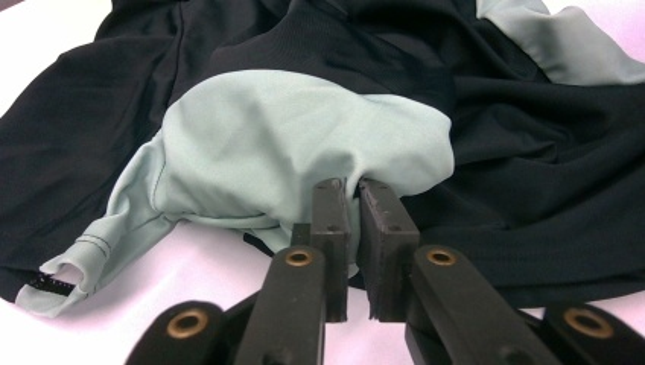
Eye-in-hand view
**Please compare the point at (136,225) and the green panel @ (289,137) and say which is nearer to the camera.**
The closer one is the green panel @ (289,137).

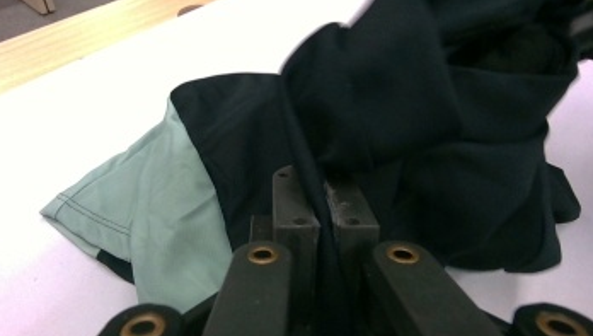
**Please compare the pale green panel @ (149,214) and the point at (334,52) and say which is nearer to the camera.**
The closer one is the point at (334,52).

